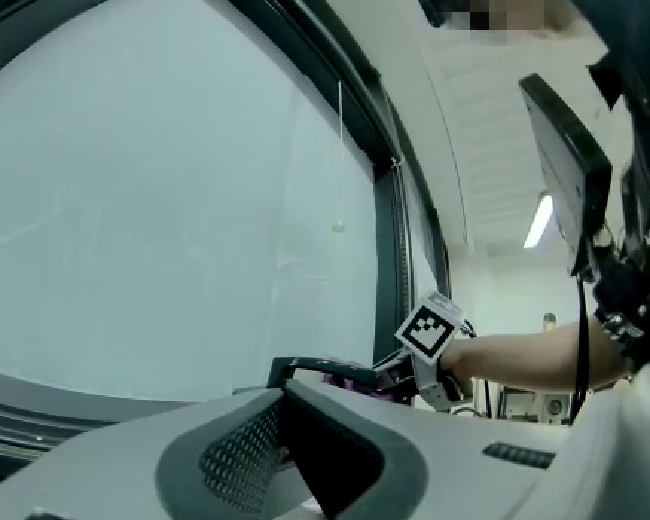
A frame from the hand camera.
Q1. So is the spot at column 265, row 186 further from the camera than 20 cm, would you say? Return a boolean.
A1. true

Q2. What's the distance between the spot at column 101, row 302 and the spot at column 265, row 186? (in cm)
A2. 26.2 cm

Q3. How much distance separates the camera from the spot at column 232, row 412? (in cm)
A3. 7.1 cm

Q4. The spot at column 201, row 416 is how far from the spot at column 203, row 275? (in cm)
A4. 17.8 cm

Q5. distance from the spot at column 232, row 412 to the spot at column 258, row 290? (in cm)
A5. 21.3 cm

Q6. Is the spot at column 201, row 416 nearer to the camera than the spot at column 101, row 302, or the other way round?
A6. the spot at column 201, row 416

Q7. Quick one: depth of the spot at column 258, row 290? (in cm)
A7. 27.7 cm

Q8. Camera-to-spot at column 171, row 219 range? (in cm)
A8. 19.3 cm

